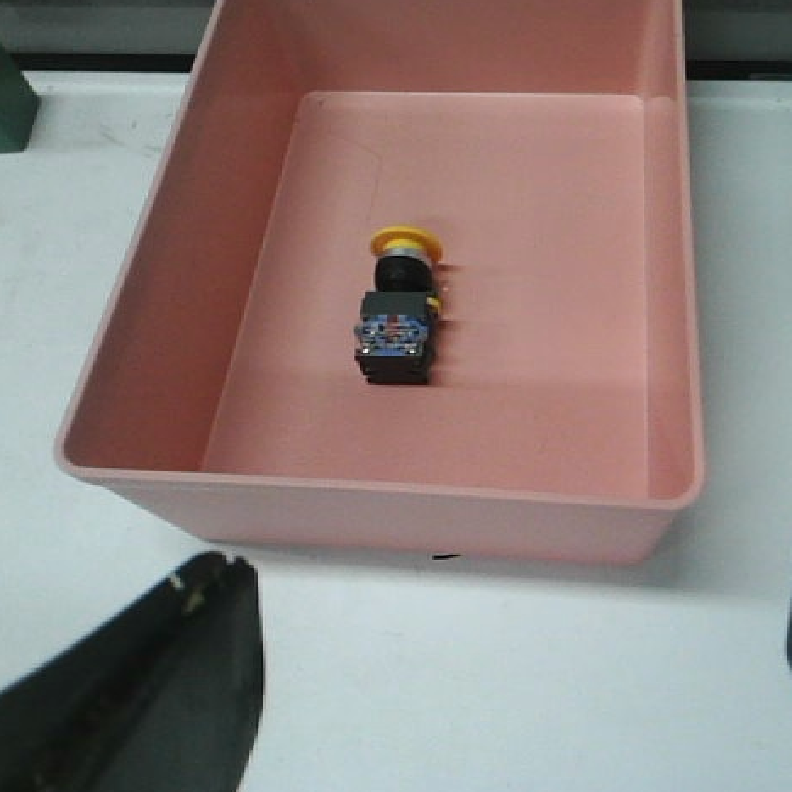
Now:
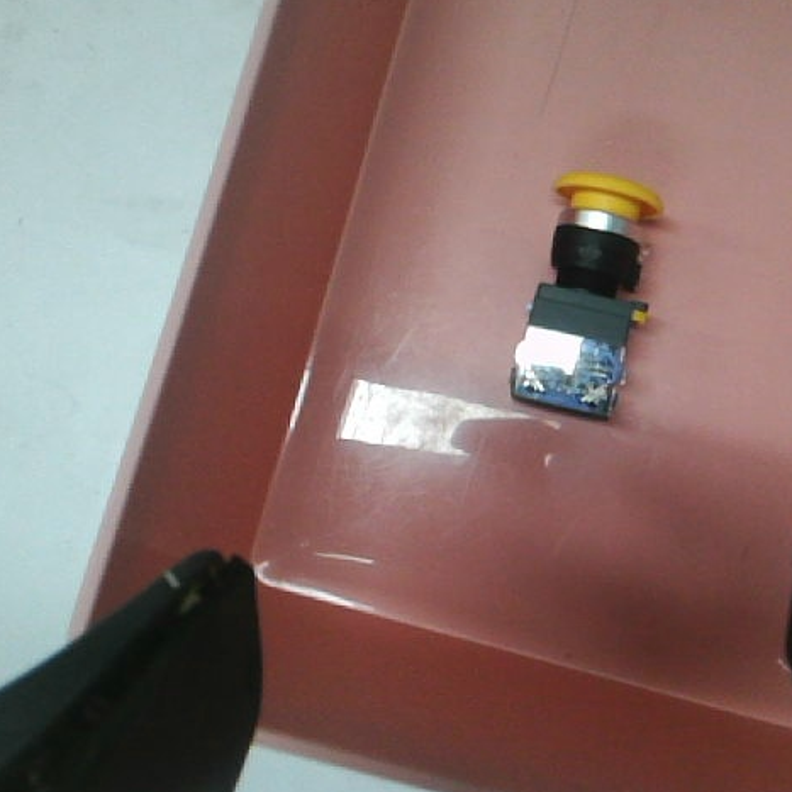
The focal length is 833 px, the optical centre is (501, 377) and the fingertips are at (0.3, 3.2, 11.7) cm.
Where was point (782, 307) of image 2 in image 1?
[536, 300]
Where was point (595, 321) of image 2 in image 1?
[404, 305]
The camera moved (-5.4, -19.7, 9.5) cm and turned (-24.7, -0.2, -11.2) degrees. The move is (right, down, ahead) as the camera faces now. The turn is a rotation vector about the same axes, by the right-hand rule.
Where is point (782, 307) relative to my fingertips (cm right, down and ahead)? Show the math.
In image 1: (536, 300)
Lens distortion: small
Without the rotation = (536, 300) rotated by (24.7, 0.2, 11.2) degrees = (600, -90)
Shift in y = -90 - 307 = -397 px
Pixels from centre = -90 - 377 = -467 px
Depth = (focal length * move down - pixels from centre * move ahead) / shift = (833 * (-19.7) - (-467) * 9.5) / (-397) = (-16410.1 - (-4436.5)) / (-397) = -11973.6 / (-397) = 30.2 cm
Right of the camera = (x - centre x) * depth / focal length = (782 - 501) * 30.2 / 833 = 10.2 cm
Down from the camera = (y - centre y) * depth / focal length = (307 - 377) * 30.2 / 833 = -2.5 cm
Offset = (right, down, depth) - fingertips = (10.2, -2.5, 30.2) - (0.3, 3.2, 11.7) = (9.9, -5.7, 18.5) cm
Between the fingers? no
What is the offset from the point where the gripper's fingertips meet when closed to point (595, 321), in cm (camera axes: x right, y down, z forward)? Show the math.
In image 1: (404, 305)
Lens distortion: small
Without the rotation = (404, 305) rotated by (24.7, 0.2, 11.2) degrees = (450, -116)
Shift in y = -116 - 321 = -437 px
Pixels from centre = -116 - 377 = -493 px
Depth = (focal length * move down - pixels from centre * move ahead) / shift = (833 * (-19.7) - (-493) * 9.5) / (-437) = (-16410.1 - (-4683.5)) / (-437) = -11726.6 / (-437) = 26.8 cm
Right of the camera = (x - centre x) * depth / focal length = (595 - 501) * 26.8 / 833 = 3.0 cm
Down from the camera = (y - centre y) * depth / focal length = (321 - 377) * 26.8 / 833 = -1.8 cm
Offset = (right, down, depth) - fingertips = (3.0, -1.8, 26.8) - (0.3, 3.2, 11.7) = (2.7, -5.0, 15.1) cm
Between the fingers? no
